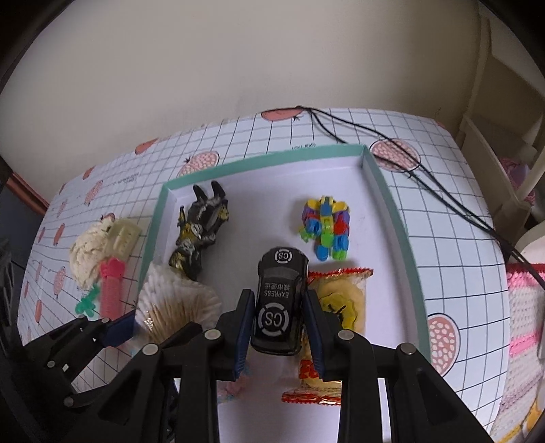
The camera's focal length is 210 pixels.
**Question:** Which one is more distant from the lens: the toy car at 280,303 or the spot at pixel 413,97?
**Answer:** spot at pixel 413,97

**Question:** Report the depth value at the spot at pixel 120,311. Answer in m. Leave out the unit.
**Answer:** 0.186

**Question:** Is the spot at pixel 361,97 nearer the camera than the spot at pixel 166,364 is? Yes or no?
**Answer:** No

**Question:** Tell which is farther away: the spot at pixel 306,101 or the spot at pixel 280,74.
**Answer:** spot at pixel 306,101

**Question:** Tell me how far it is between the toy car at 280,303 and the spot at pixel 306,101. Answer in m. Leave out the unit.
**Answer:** 0.340

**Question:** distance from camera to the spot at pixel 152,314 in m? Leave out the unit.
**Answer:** 0.124

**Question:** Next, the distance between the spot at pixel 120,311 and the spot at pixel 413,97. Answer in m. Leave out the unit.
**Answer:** 0.549

